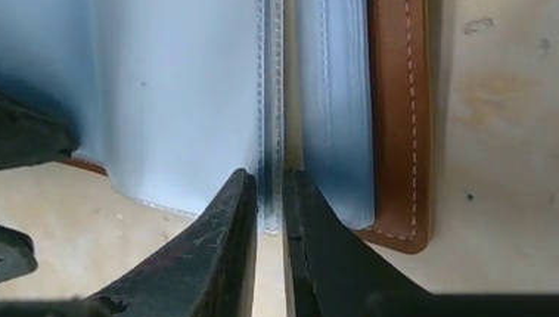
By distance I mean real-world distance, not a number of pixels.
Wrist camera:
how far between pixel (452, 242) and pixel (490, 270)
Roughly 0.010 metres.
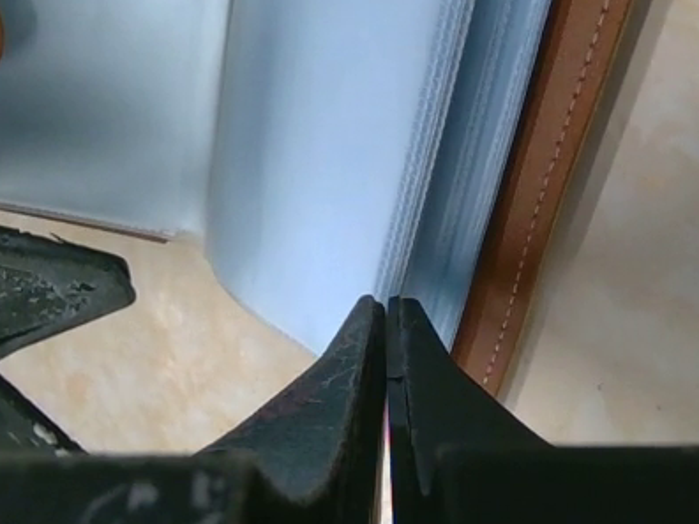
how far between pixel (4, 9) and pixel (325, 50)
Roughly 0.080 metres.
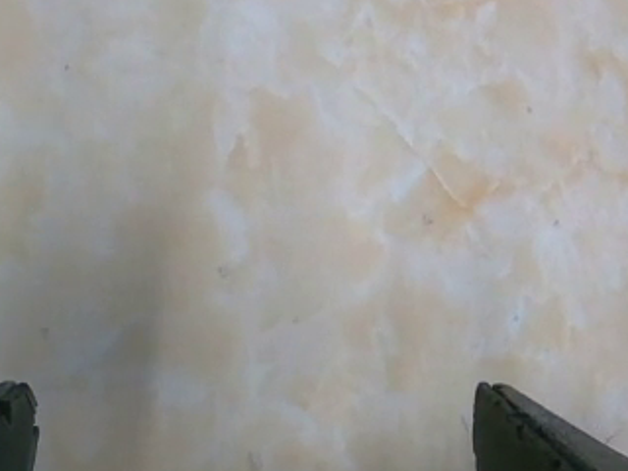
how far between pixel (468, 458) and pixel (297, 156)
Roughly 0.140 metres.
